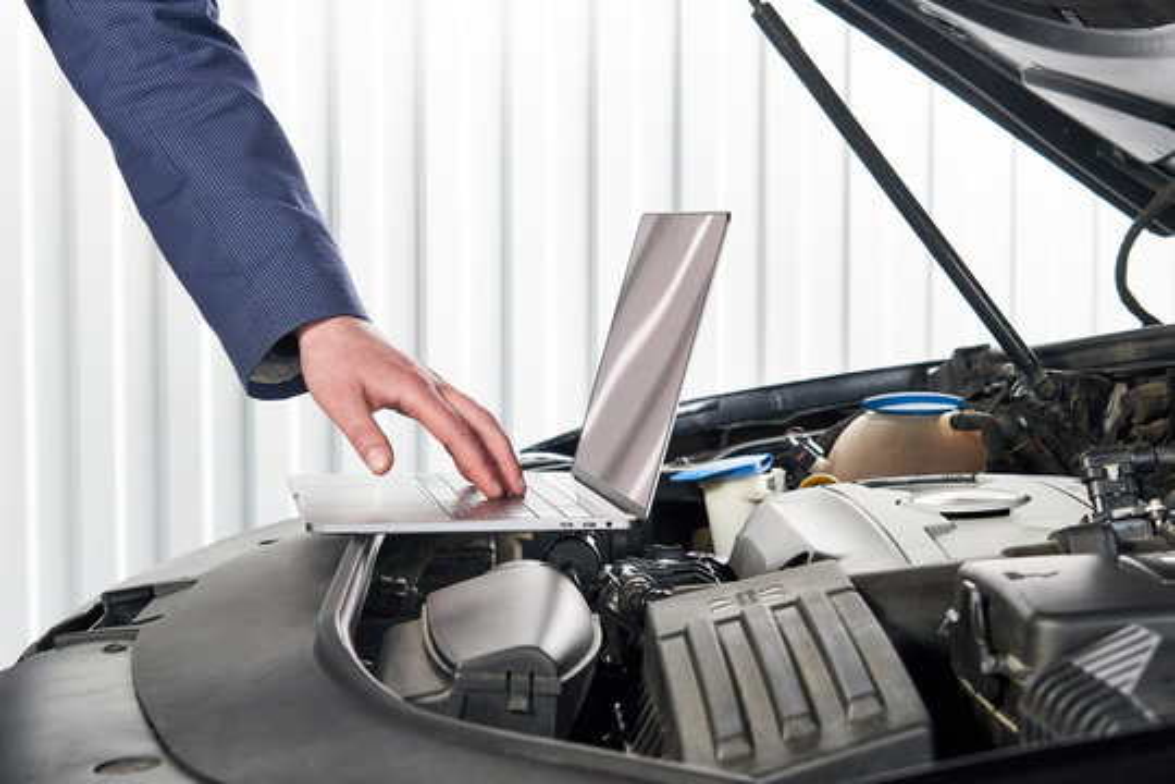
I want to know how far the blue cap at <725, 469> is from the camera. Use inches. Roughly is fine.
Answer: About 63 in from the camera.
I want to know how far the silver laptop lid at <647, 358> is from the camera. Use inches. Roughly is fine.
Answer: About 61 in from the camera.
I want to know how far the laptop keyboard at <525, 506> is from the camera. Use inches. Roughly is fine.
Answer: About 58 in from the camera.
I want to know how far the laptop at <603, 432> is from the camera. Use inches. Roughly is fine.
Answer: About 64 in from the camera.
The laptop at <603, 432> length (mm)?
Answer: About 389 mm.
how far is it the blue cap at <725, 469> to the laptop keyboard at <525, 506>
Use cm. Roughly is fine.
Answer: I get 20 cm.
